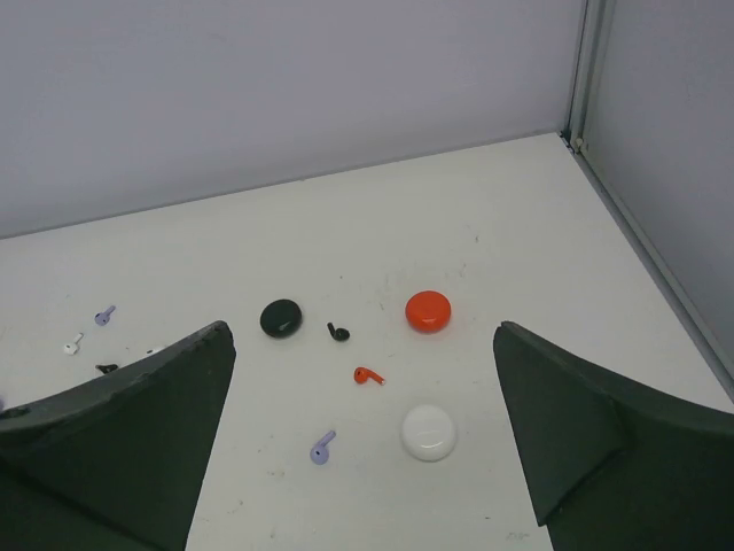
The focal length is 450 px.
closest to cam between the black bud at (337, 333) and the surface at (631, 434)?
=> The surface at (631, 434) is the nearer one.
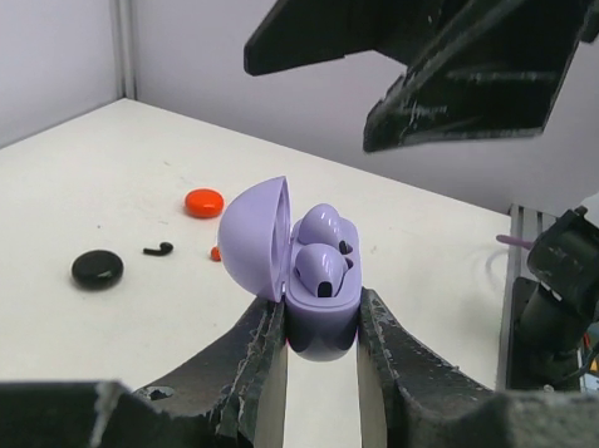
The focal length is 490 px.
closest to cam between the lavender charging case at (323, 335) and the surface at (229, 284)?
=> The lavender charging case at (323, 335) is the nearer one.
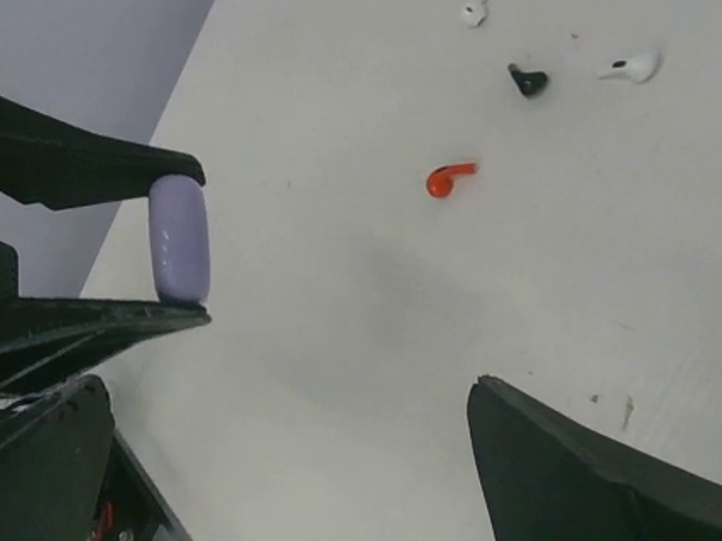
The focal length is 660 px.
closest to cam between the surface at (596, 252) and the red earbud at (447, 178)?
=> The surface at (596, 252) is the nearer one.
